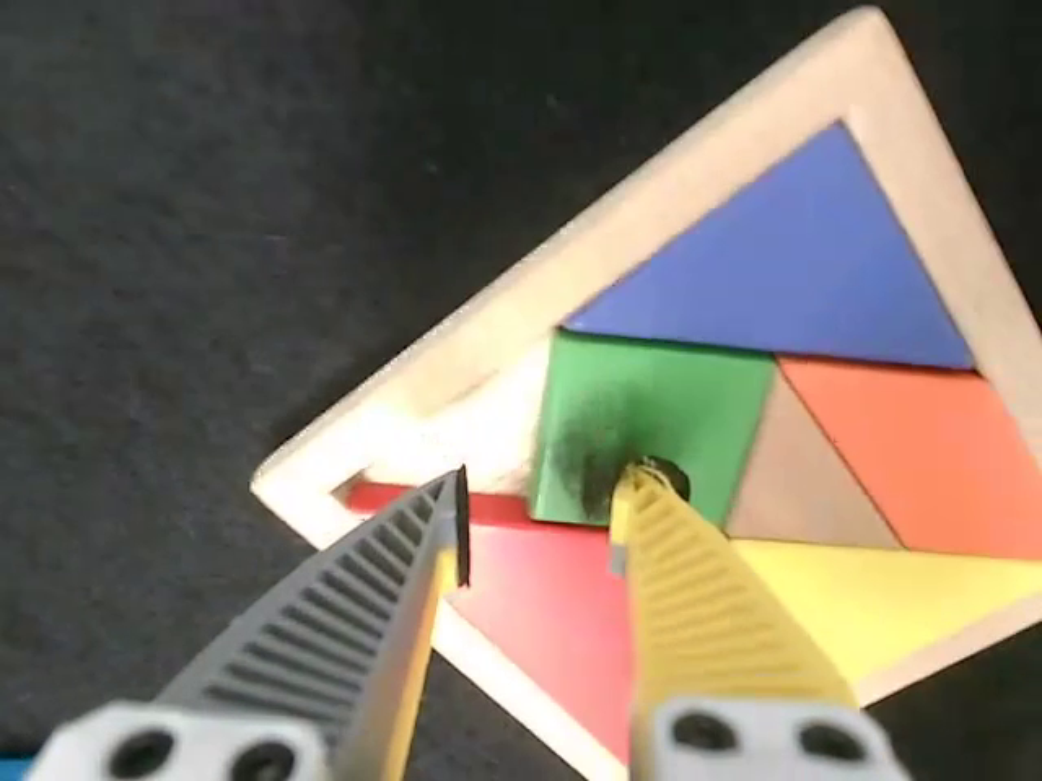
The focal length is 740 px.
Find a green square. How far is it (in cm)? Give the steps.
Location: (660, 409)
Edges: (539, 423), (753, 449)
Apparent size = √((753 − 539)² + (449 − 423)²) = 216 px
Physical size ≈ 3.6 cm
Distance from the camera = focal length × physical size / apparent size = 740 × 3.6 / 216 = 12.3 cm
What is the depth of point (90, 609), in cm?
14.4
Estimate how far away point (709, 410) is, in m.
0.119
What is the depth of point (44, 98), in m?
0.098
